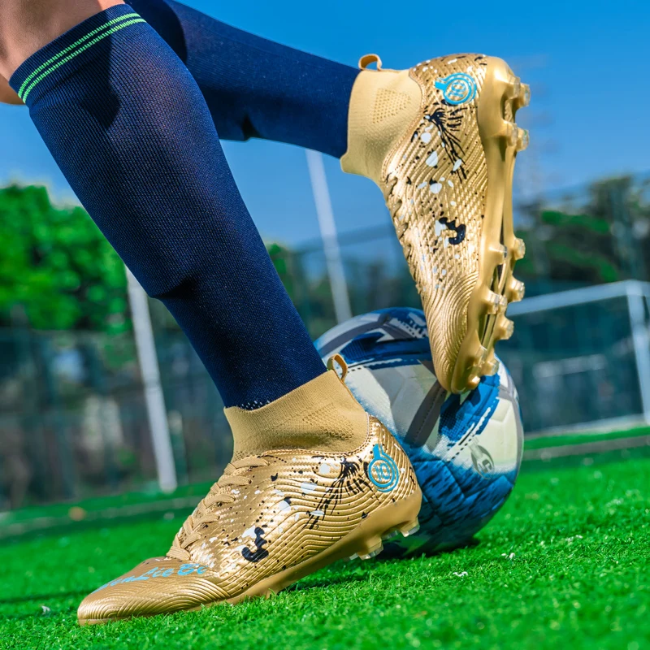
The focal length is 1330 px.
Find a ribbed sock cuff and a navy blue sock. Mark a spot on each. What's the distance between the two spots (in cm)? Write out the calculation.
Ribbed sock cuff: pixel (302, 421), depth ≈ 100.3 cm
Navy blue sock: pixel (166, 197), depth ≈ 95.4 cm
Gap across the image ≈ 19.1 cm
Depth gap = 100.3 - 95.4 = 4.9 cm
Distance = √(gap across the image² + depth gap²) = √(19.1² + 4.9²) = 19.7 cm
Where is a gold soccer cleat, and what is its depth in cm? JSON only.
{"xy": [275, 515], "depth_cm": 99.0}
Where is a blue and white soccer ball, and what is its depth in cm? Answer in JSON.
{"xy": [433, 425], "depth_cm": 119.1}
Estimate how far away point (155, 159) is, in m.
0.950
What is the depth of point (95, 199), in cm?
96.4
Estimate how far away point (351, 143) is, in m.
1.183
